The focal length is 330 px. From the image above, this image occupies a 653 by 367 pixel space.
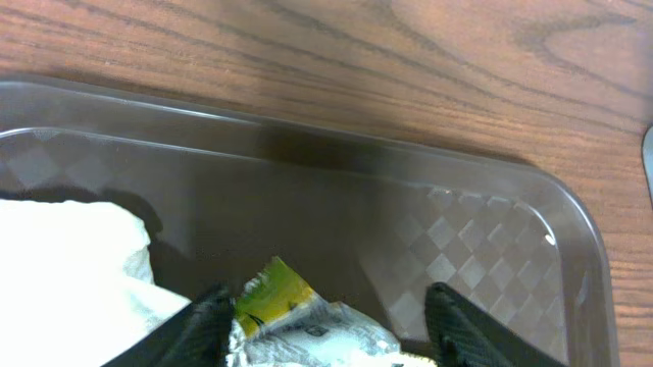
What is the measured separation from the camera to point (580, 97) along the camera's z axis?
0.699 feet

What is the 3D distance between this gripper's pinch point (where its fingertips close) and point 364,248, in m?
0.057

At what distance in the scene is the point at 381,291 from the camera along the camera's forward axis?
0.148 meters

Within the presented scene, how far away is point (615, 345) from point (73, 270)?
0.766ft

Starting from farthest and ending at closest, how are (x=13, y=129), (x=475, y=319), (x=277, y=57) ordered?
(x=277, y=57) → (x=13, y=129) → (x=475, y=319)

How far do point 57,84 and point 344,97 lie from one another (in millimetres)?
114

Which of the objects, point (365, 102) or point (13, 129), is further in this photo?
point (365, 102)

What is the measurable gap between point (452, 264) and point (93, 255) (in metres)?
0.146

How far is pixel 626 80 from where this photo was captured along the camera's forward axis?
230 mm

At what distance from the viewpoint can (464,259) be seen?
163mm

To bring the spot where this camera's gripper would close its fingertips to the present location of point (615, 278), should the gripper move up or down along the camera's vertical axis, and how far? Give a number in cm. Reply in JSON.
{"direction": "down", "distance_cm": 2.2}

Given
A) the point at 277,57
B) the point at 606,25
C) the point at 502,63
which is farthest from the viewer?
the point at 606,25

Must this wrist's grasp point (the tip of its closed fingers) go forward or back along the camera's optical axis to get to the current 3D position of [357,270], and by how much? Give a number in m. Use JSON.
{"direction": "forward", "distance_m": 0.051}

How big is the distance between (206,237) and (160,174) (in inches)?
1.20

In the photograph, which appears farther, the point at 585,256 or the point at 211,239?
the point at 585,256

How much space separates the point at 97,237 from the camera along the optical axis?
101 millimetres

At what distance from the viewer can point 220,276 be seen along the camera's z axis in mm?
130

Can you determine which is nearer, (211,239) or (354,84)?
(211,239)

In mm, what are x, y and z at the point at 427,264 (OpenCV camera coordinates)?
(46, 38, 156)

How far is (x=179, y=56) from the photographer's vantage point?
0.474 feet

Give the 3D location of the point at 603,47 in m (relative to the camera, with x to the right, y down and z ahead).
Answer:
(0.192, -0.096, 0.229)

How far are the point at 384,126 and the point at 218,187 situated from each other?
0.084 m

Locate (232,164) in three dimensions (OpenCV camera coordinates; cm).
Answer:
(-4.1, -0.8, 13.9)

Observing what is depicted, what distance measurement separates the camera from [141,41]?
141mm

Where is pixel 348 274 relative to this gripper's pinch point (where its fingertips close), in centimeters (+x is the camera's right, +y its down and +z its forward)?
(0.9, 0.6, 5.0)

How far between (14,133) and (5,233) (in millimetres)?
43

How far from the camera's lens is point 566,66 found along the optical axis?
21.5 centimetres
